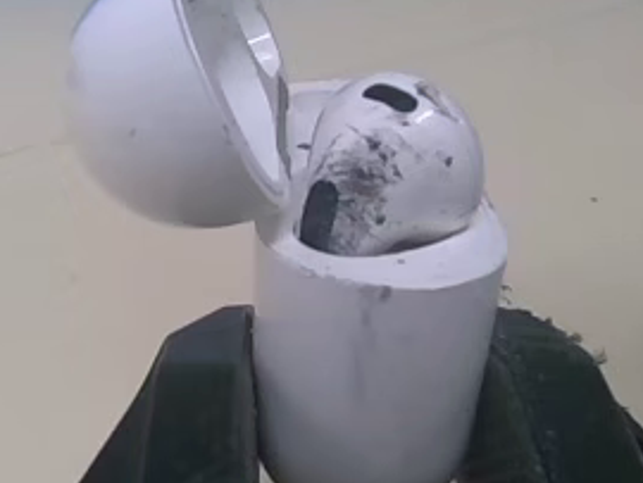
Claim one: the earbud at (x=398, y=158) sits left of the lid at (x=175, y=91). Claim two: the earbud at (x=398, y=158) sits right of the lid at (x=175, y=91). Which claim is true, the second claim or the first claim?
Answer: The second claim
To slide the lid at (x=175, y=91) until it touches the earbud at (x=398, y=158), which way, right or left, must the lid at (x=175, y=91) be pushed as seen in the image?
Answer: Right
